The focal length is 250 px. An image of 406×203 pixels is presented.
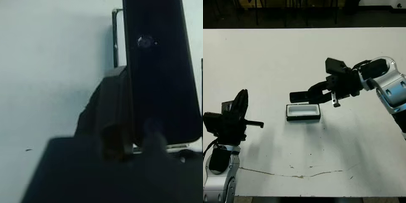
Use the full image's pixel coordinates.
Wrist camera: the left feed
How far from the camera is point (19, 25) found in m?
0.218

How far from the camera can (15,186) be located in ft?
0.637

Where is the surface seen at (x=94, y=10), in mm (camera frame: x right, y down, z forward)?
(-7, -80, 218)

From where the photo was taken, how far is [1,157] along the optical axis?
0.198 m

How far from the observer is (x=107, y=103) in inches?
3.43

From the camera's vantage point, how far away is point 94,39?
212mm

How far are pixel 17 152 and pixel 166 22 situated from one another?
0.146 meters

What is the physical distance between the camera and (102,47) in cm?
21.1

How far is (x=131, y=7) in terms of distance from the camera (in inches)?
4.29

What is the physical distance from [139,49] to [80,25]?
0.125 m

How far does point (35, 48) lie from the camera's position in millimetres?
213

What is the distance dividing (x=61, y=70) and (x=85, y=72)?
0.019 meters

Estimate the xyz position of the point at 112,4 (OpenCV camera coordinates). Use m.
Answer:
(0.009, -0.087, 0.218)

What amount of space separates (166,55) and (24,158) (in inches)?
5.48

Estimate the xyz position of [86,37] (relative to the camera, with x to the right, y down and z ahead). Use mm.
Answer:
(-13, -54, 213)

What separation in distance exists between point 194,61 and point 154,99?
0.129 m

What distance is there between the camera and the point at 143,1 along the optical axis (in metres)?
0.108

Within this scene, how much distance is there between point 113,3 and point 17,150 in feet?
0.461
